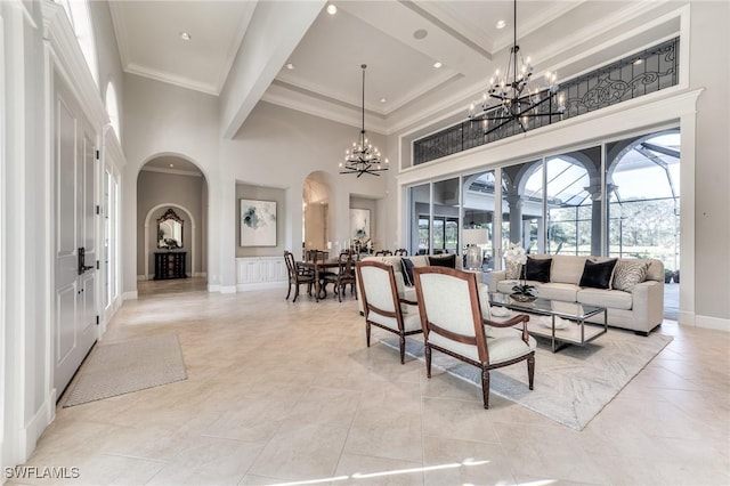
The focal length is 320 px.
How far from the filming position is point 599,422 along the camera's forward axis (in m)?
2.04

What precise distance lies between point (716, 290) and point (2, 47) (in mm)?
7120

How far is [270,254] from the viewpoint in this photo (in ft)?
27.1

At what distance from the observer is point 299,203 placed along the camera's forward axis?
822cm

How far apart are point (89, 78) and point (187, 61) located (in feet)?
13.1

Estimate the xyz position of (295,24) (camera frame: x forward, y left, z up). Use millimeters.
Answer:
(3400, 740, 2341)

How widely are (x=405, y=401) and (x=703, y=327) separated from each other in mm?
4566

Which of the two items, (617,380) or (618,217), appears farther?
(618,217)

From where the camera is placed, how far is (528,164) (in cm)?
652

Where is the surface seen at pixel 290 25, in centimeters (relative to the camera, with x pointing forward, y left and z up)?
(348, 82, 238)

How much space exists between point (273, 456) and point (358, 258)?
482cm

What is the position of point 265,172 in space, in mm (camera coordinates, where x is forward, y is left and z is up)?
(7715, 2427, 1706)

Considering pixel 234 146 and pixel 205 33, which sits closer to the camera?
pixel 205 33

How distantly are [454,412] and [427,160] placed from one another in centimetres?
768

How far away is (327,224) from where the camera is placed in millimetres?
9148

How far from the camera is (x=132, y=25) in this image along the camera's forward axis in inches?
204

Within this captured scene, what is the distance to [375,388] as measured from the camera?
2521 millimetres

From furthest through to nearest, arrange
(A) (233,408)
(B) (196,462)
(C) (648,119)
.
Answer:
(C) (648,119) > (A) (233,408) > (B) (196,462)

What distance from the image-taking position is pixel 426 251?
9109 mm

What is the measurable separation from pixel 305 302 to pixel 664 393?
4.93m

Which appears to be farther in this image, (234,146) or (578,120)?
(234,146)

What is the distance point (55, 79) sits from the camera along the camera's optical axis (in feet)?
7.41

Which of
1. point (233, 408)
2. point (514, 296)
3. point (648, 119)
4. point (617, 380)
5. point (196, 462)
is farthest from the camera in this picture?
point (648, 119)
